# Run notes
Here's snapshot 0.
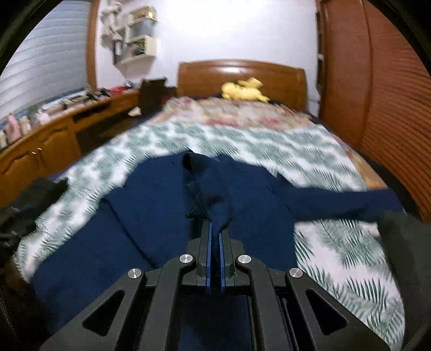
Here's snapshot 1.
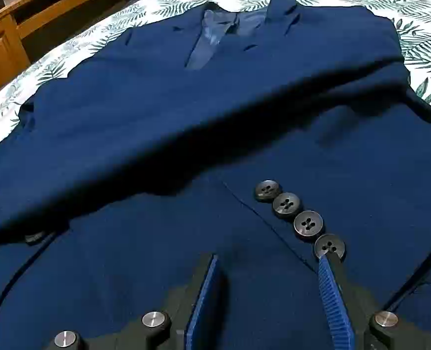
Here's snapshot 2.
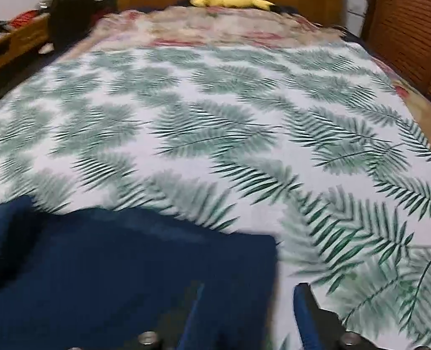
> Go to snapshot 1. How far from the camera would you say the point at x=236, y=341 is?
9.8cm.
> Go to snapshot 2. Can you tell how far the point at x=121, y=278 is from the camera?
20.5cm.
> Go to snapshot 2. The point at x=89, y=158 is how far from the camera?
35.5cm.
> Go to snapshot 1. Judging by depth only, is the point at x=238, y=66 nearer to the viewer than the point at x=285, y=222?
No.
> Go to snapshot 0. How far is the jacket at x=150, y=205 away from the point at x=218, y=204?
12.6cm.
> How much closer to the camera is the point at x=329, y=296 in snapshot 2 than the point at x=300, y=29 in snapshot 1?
8.3cm.
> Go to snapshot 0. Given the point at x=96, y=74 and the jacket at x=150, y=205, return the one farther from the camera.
The point at x=96, y=74.
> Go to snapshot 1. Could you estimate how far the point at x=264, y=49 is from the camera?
24.9cm.
